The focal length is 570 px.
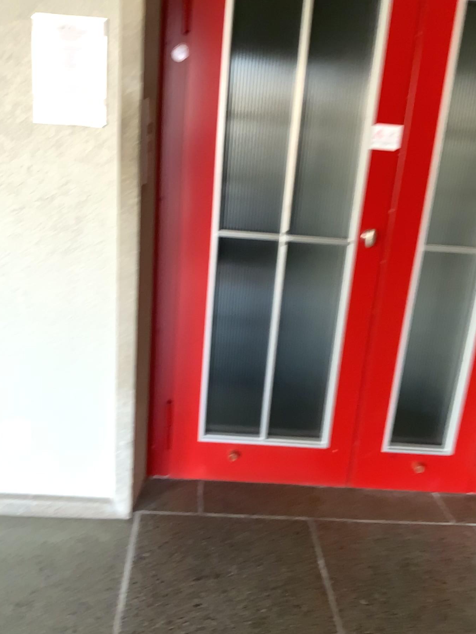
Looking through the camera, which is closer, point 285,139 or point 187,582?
point 187,582

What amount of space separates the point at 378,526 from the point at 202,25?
1953 mm

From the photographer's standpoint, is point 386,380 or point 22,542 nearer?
point 22,542

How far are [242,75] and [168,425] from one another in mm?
2747

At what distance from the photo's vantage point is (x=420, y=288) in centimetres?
232

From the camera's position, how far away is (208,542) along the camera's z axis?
6.79 feet

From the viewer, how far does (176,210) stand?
2.12 meters

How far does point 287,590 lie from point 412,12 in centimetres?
199

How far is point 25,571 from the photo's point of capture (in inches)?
73.4

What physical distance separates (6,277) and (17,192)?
0.29 meters

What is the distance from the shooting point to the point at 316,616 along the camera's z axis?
1.79 metres

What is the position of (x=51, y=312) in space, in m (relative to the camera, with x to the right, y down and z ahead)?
(-0.64, -0.02, 1.95)

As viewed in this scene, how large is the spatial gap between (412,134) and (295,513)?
1.52 metres

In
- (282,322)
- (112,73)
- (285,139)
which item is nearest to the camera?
(112,73)

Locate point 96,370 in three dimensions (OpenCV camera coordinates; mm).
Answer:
(-503, 190, 2027)

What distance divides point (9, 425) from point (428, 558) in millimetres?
1608

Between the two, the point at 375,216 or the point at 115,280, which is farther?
the point at 375,216

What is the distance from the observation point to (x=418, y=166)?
82.5 inches

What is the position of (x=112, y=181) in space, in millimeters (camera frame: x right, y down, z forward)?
(-404, -435, 1834)

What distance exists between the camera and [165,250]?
2.16m

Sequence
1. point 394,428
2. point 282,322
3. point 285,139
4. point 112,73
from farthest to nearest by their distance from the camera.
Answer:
point 394,428
point 282,322
point 285,139
point 112,73

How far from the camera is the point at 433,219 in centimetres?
221

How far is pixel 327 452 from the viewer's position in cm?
244
